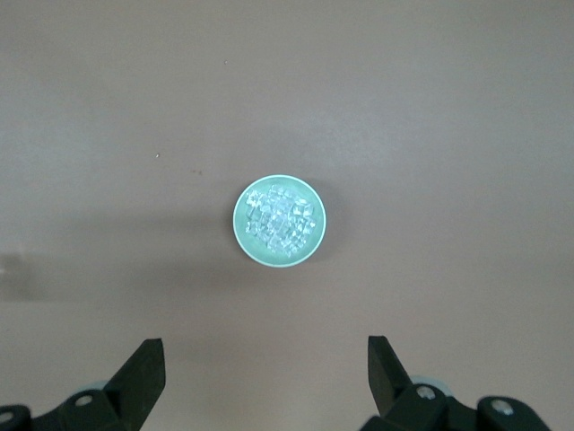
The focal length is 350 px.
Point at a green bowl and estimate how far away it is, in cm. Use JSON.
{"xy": [256, 249], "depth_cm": 53.0}
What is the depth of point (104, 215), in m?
0.553
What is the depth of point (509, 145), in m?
0.540
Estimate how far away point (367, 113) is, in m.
0.533
